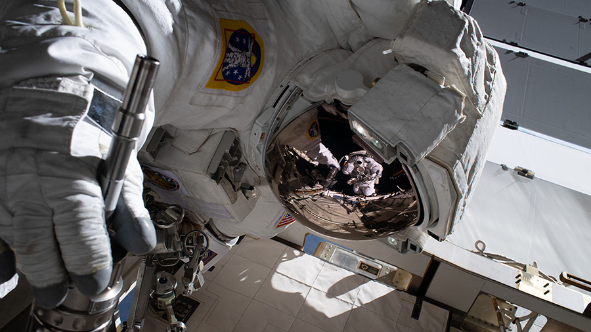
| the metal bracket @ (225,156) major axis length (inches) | 4.0 |
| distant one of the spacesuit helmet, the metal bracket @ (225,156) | metal bracket |
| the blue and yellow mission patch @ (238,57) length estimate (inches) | 4.4 |
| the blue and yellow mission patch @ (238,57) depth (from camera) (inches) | 30.6 |
